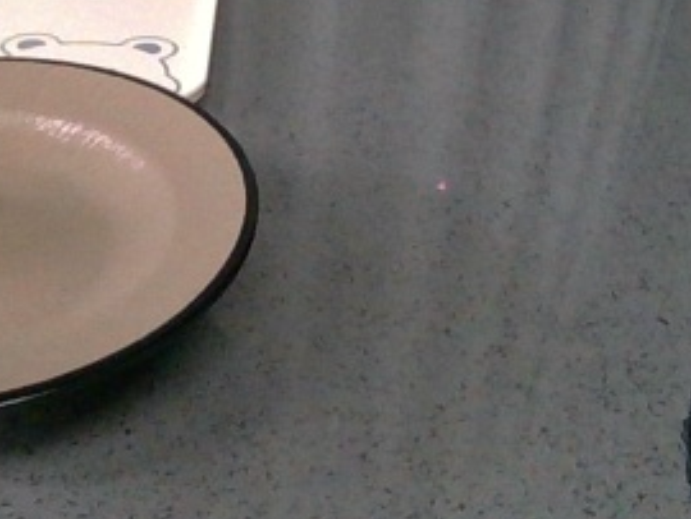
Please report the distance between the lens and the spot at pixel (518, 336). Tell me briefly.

The spot at pixel (518, 336) has a depth from the camera of 385 mm.

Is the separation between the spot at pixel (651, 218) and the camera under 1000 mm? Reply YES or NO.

YES

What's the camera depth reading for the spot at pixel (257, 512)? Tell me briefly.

In camera coordinates, the spot at pixel (257, 512) has a depth of 302 mm.

